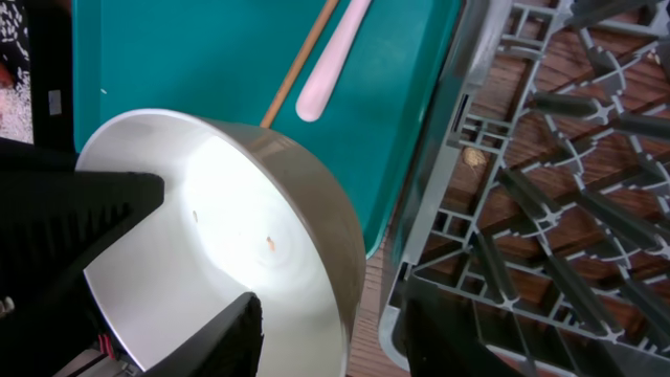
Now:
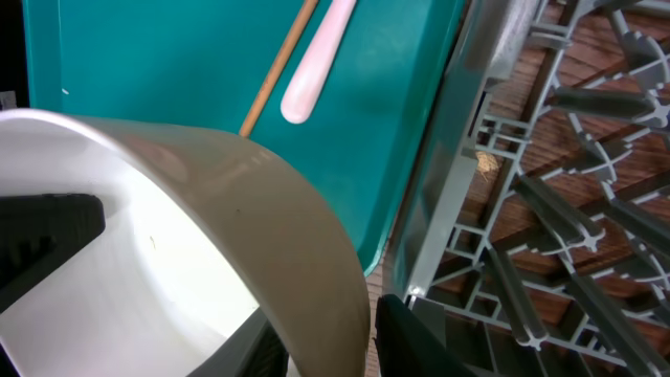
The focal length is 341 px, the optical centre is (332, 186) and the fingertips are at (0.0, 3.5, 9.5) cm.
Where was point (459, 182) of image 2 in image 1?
[444, 169]
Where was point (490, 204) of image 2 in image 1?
[478, 194]
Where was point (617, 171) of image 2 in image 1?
[585, 165]
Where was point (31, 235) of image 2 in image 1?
[118, 200]
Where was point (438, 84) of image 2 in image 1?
[433, 89]
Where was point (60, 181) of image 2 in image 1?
[139, 162]
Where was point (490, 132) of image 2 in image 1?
[477, 130]
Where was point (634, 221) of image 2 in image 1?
[600, 208]
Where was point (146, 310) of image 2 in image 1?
[189, 269]
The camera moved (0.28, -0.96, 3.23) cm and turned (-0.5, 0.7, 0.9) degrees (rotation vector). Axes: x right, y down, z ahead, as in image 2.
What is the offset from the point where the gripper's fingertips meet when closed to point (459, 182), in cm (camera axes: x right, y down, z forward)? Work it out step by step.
In image 1: (444, 169)
Lens distortion: small
With the camera's turn undone = (444, 169) rotated by (0.5, -0.7, -0.9) degrees = (439, 164)
Shift in x = 439 - 459 = -20 px
Pixels from centre = 439 - 332 = 107 px
Depth = (focal length · move right - pixels from centre · move ahead) / shift = (341 · 0.28 - 107 · 3.23) / (-20) = (95.48 - 345.61) / (-20) = -250.13 / (-20) = 12.5 cm
Right of the camera = (x - centre x) · depth / focal length = (459 - 332) · 12.5 / 341 = 4.7 cm
Down from the camera = (y - centre y) · depth / focal length = (182 - 186) · 12.5 / 341 = -0.1 cm
Offset = (right, down, depth) - fingertips = (4.7, -0.1, 12.5) - (0.0, 3.5, 9.5) = (4.7, -3.6, 3.0) cm
Would the fingertips close on that exact spot? no
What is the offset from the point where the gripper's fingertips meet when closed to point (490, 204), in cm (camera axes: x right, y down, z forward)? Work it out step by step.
In image 1: (478, 194)
Lens distortion: small
With the camera's turn undone = (478, 194) rotated by (0.5, -0.7, -0.9) degrees = (473, 189)
Shift in x = 473 - 490 = -17 px
Pixels from centre = 473 - 332 = 141 px
Depth = (focal length · move right - pixels from centre · move ahead) / shift = (341 · 0.28 - 141 · 3.23) / (-17) = (95.48 - 455.43) / (-17) = -359.95 / (-17) = 21.2 cm
Right of the camera = (x - centre x) · depth / focal length = (490 - 332) · 21.2 / 341 = 9.8 cm
Down from the camera = (y - centre y) · depth / focal length = (204 - 186) · 21.2 / 341 = 1.1 cm
Offset = (right, down, depth) - fingertips = (9.8, 1.1, 21.2) - (0.0, 3.5, 9.5) = (9.8, -2.4, 11.7) cm
Would the fingertips close on that exact spot? no
